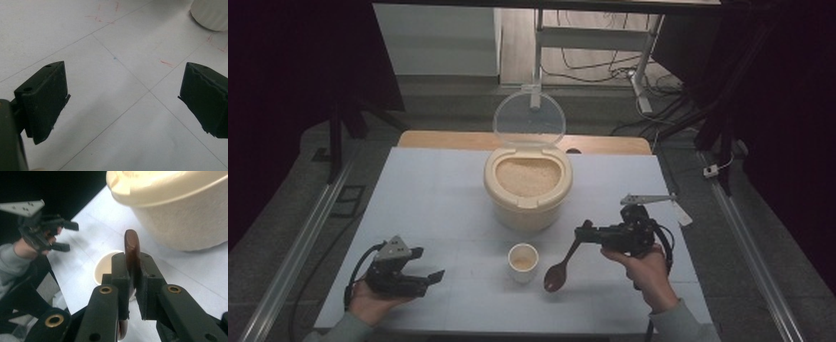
<question>Checking: how far is the cup at pixel [105, 267] from my camera right now (centimeters)? Roughly is fine.</question>
<answer>26</answer>
<question>What is the depth value of the rice bin at pixel [197, 210] (centimeters)? Roughly is fine.</question>
<answer>17</answer>
<question>If I drew a straight line from the spot at [157, 277] to the cup at pixel [105, 267], how long would it be (centimeters)? Roughly is fine.</question>
<answer>19</answer>
<question>Tell me how far it is between the spoon handle at pixel [131, 247] and the rice bin at pixel [197, 210]. (in centimeters) Roughly is fine.</question>
<answer>12</answer>
<question>How far off is the spot at [21, 308] from the spot at [149, 231] (centimeters)? Roughly is fine.</question>
<answer>47</answer>
<question>What's the depth to the spoon handle at pixel [131, 247] (centimeters)? Roughly is fine.</question>
<answer>9</answer>
<question>Is it the spot at [157, 277] or the spot at [154, 227] that's closer to the camera?</question>
<answer>spot at [157, 277]</answer>
<question>Work out how far the spot at [191, 191] is from the spot at [154, 227]. (in centimeters) Roughly is fine.</question>
<answer>8</answer>
